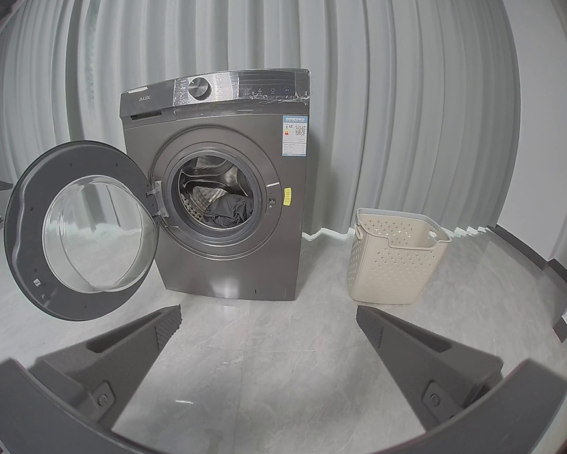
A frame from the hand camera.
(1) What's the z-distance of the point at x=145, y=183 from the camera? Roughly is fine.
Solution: 19 inches
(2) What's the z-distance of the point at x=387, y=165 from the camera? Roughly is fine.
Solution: 44 inches
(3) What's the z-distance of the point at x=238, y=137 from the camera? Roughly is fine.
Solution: 19 inches
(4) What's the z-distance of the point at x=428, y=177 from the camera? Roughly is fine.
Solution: 44 inches
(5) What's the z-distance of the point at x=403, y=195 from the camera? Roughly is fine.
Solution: 47 inches
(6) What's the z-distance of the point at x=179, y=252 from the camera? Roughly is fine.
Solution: 26 inches
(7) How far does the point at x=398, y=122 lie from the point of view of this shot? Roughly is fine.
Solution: 38 inches
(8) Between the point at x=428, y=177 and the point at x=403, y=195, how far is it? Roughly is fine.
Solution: 9 inches
